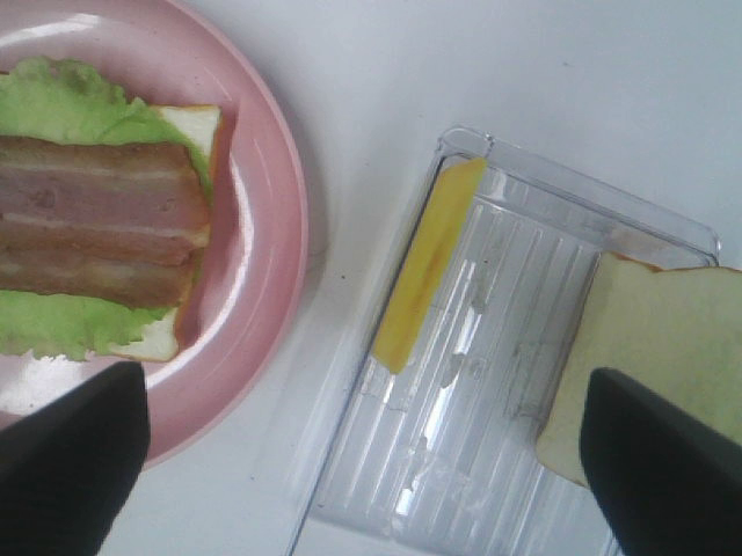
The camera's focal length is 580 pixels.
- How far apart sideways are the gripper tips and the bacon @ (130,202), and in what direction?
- left by 9.3 cm
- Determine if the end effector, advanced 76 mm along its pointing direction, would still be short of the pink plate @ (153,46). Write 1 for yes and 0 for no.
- 1
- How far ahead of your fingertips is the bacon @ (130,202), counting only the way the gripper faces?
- roughly 12.4 cm
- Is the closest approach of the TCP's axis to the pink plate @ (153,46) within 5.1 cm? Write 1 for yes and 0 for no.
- 0
